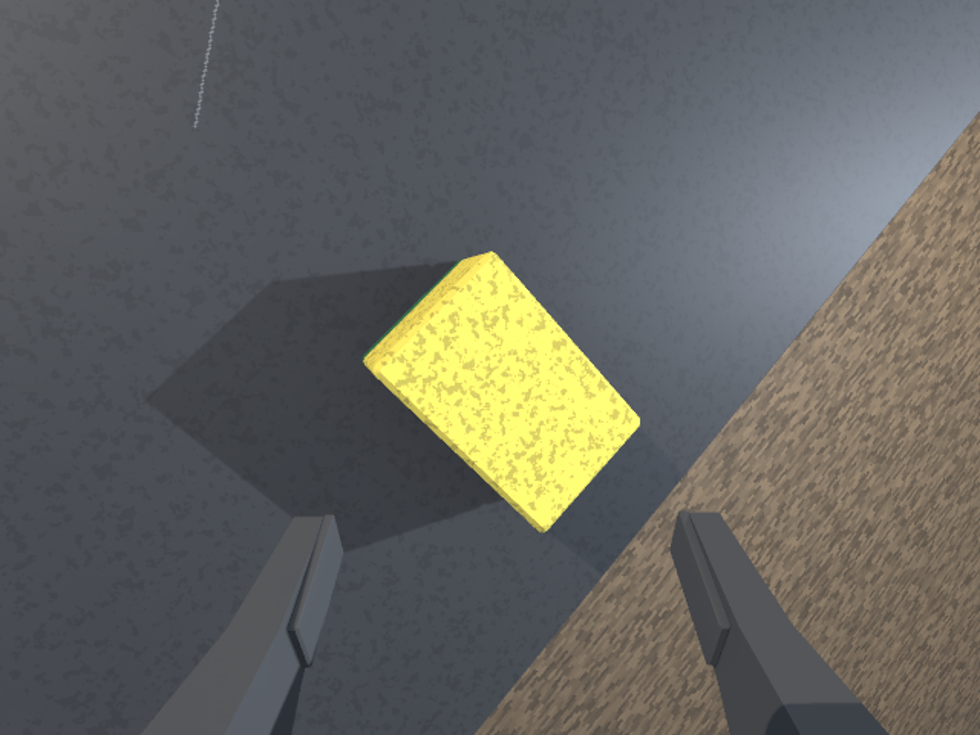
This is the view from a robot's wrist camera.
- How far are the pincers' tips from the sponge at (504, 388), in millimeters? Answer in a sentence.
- Right now, the sponge at (504, 388) is 68 mm from the gripper tips.
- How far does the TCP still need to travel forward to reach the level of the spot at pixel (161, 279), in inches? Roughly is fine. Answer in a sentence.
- The fingertips would come level with the spot at pixel (161, 279) after a forward move of 3 in.
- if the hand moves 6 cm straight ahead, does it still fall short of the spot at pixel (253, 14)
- Yes
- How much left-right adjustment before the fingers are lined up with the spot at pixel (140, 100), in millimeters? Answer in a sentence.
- I need to move sideways to line up with the spot at pixel (140, 100), and the move is 120 mm to the left.
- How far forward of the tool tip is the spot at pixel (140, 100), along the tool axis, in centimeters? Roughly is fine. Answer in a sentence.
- The spot at pixel (140, 100) lies ahead of the gripper tips, along the gripper axis, by 11 cm.
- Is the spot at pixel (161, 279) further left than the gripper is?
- Yes
